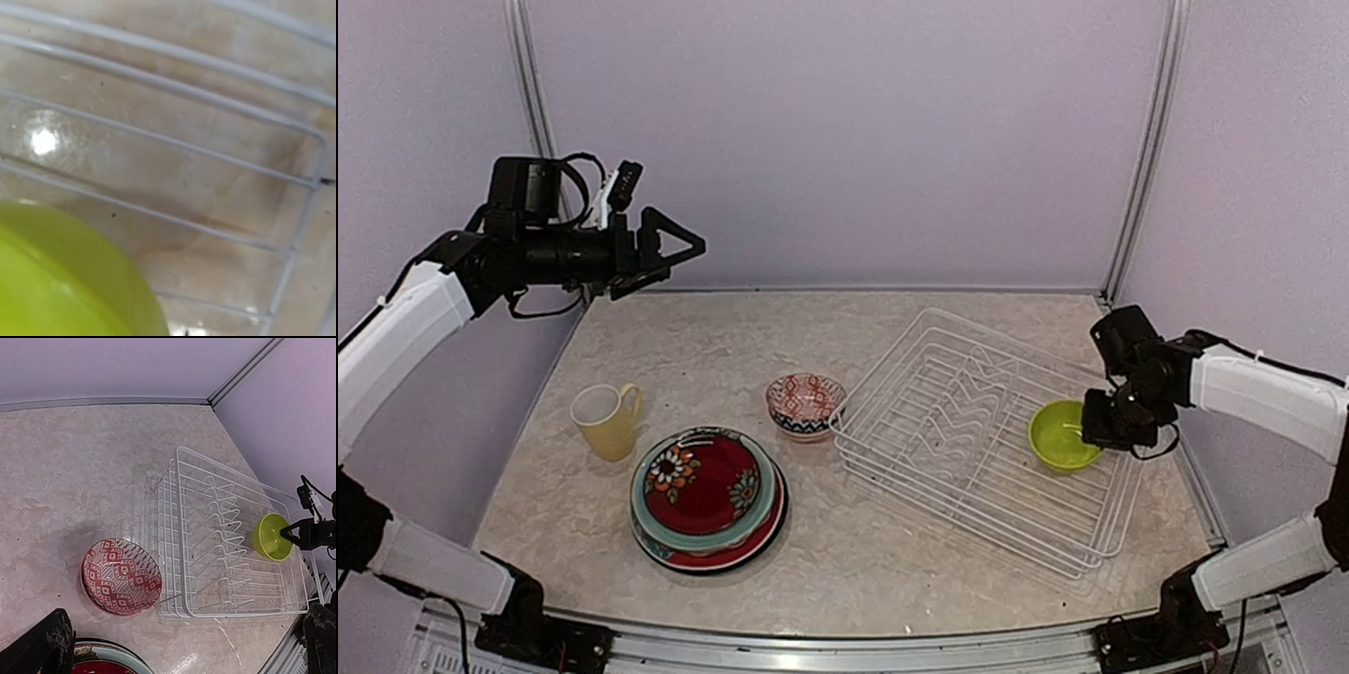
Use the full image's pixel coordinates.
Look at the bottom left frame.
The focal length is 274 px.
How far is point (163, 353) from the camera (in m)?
0.610
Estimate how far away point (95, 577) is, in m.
0.372
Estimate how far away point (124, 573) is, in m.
0.404
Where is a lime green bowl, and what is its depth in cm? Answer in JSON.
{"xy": [270, 537], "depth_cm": 60.4}
